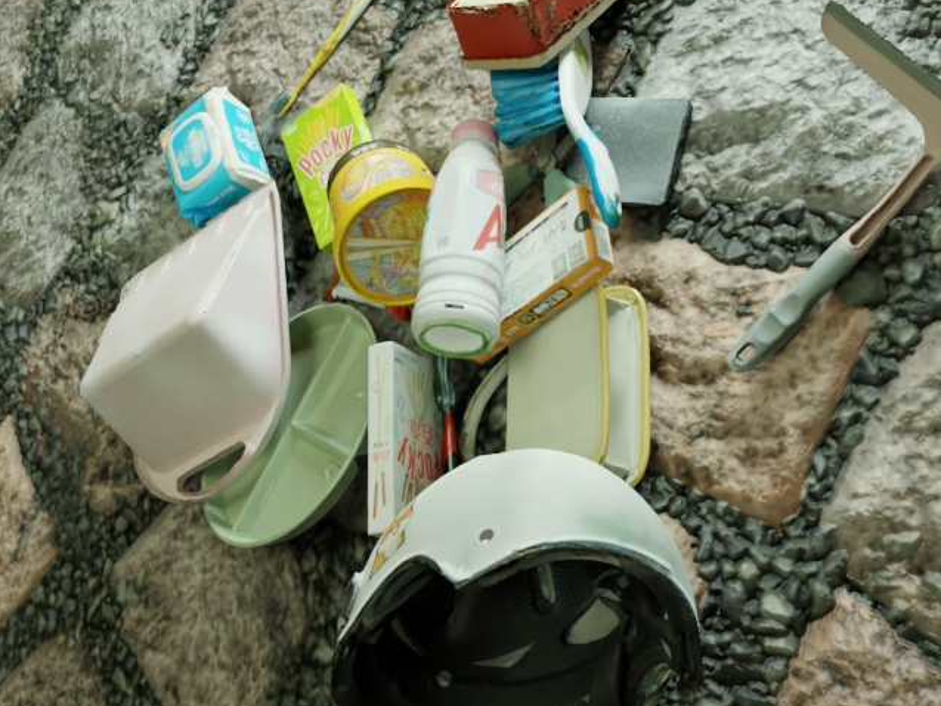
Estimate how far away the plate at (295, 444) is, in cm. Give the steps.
Endpoints: (354, 307), (242, 547)
True size ≈ 23.3 cm
Size in pixels = sqrt((354 - 242)^2 + (547 - 307)^2) = 265 px
Focal length ≈ 1360 px
Depth = focal length * true size / size in pixels = 1360 * 23.3 / 265 = 119.6 cm
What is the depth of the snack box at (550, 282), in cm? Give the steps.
Endpoints: (472, 359), (610, 245)
True size ≈ 14.0 cm
Size in pixels = sqrt((610 - 472)^2 + (359 - 245)^2) = 179 px
Depth = focal length * true size / size in pixels = 1360 * 14.0 / 179 = 106.4 cm
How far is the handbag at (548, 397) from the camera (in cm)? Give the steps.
Endpoints: (630, 286), (630, 484)
True size ≈ 15.6 cm
Size in pixels = 484 - 286 = 198 px
Depth = focal length * true size / size in pixels = 1360 * 15.6 / 198 = 107.2 cm
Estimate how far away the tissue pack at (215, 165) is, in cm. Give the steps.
Endpoints: (171, 184), (256, 128)
True size ≈ 10.5 cm
Size in pixels = sqrt((256 - 171)^2 + (184 - 128)^2) = 102 px
Depth = focal length * true size / size in pixels = 1360 * 10.5 / 102 = 140.0 cm
